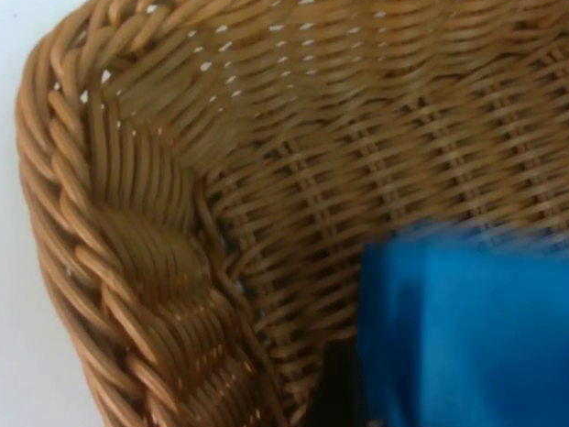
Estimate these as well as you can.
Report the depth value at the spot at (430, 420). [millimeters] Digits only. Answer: 114
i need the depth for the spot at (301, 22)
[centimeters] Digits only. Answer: 14.4
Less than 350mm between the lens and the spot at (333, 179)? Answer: Yes.
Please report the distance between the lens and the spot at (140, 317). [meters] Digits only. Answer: 0.115
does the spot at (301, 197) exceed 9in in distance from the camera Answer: No.
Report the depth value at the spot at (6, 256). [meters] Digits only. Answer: 0.174
